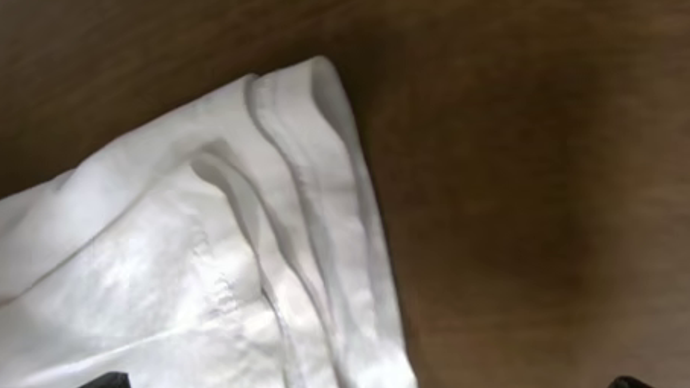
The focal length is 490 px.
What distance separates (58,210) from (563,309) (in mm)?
194

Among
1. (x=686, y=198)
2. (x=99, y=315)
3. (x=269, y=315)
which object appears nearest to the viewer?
(x=686, y=198)

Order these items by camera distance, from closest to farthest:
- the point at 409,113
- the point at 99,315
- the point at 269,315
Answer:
the point at 409,113, the point at 269,315, the point at 99,315

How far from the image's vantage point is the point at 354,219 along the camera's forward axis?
0.505ft

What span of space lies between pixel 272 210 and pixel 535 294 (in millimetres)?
86

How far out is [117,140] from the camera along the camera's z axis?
0.622 ft

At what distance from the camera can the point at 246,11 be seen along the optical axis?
0.547ft

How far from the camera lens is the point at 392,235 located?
0.489ft

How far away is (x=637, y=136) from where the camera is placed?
0.120 m

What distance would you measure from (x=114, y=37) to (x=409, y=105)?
121 millimetres

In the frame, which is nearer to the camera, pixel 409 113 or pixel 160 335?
pixel 409 113

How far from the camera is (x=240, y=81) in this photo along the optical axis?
16.4 centimetres

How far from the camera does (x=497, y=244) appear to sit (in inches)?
5.34

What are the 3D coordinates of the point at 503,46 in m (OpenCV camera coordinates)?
(0.043, -0.039, 0.132)

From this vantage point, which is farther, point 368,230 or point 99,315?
point 99,315

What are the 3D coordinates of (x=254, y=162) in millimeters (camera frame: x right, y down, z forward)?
(-30, -10, 167)

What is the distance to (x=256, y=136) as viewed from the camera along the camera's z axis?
16.5 centimetres

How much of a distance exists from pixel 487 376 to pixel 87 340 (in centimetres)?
16.2

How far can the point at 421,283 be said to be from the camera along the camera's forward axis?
0.146 meters

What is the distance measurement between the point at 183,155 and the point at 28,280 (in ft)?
0.351

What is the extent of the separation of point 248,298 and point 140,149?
0.222 feet

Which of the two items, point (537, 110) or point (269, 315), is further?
point (269, 315)

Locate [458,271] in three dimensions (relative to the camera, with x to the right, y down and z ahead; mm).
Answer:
(33, 23, 141)
